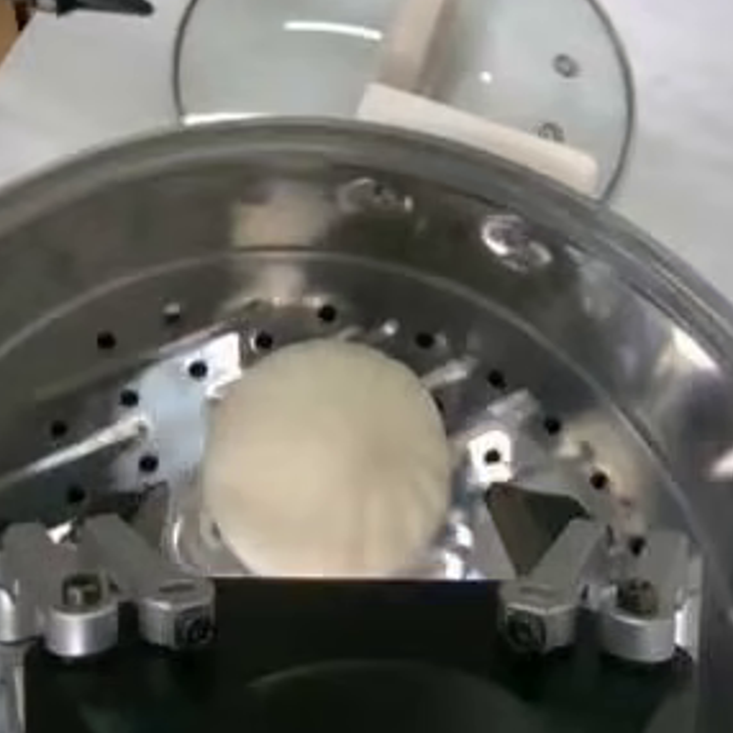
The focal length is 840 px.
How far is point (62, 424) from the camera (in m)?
0.278
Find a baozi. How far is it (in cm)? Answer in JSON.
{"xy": [324, 454], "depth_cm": 23.3}
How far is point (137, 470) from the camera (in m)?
0.274
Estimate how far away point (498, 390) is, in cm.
28.8
